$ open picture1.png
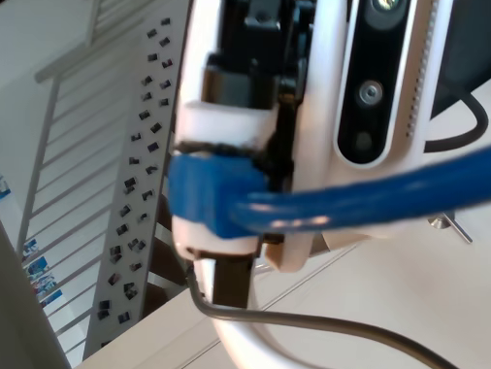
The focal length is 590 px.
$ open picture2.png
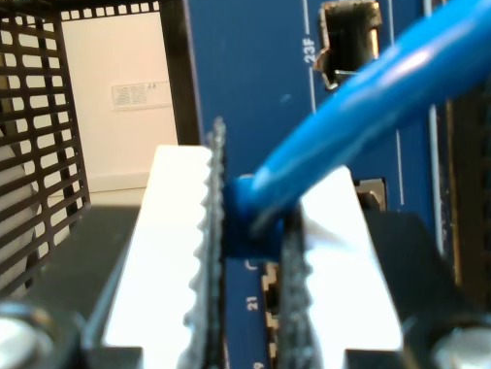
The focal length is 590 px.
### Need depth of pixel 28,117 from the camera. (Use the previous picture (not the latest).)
421 centimetres

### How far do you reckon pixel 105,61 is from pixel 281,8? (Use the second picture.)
313 centimetres

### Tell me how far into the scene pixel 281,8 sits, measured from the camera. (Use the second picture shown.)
11 centimetres

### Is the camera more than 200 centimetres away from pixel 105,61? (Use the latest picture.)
yes

